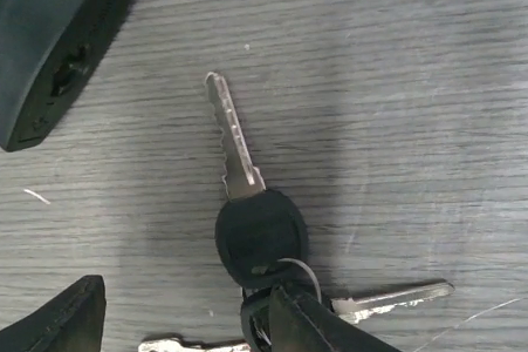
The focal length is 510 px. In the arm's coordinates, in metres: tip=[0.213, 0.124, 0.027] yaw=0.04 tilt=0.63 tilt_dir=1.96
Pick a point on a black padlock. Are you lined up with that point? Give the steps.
Black padlock: pixel (8, 7)
Where the gripper would land if lowered vertically: (198, 268)
Offset right in the picture ≈ -0.041 m
Offset up in the picture ≈ 0.077 m
Picture right, in the arm's axes = (cos(yaw), sin(yaw)) = (cos(0.04), sin(0.04)) = (0.999, 0.040)
Picture up, in the arm's axes = (-sin(yaw), cos(yaw)) = (-0.040, 0.999)
Move = offset right × picture right + offset up × picture up = -0.041 × (0.999, 0.040) + 0.077 × (-0.040, 0.999) = (-0.044, 0.075) m
Target = tip + move = (0.213, 0.124) + (-0.044, 0.075) = (0.169, 0.199) m
Distance to move = √((-0.044)² + 0.075²) = 0.087 m
Lined up (within 0.02 m)? 0.087 ≥ 0.02, so no
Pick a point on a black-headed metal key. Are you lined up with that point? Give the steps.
Black-headed metal key: pixel (260, 228)
Where the gripper would land if lowered vertically: (198, 268)
Offset right in the picture ≈ 0.021 m
Offset up in the picture ≈ 0.017 m
Picture right, in the arm's axes = (cos(yaw), sin(yaw)) = (cos(0.04), sin(0.04)) = (0.999, 0.040)
Picture up, in the arm's axes = (-sin(yaw), cos(yaw)) = (-0.040, 0.999)
Move = offset right × picture right + offset up × picture up = 0.021 × (0.999, 0.040) + 0.017 × (-0.040, 0.999) = (0.020, 0.018) m
Target = tip + move = (0.213, 0.124) + (0.020, 0.018) = (0.233, 0.142) m
Distance to move = √(0.020² + 0.018²) = 0.027 m
Lined up (within 0.02 m)? 0.027 ≥ 0.02, so no
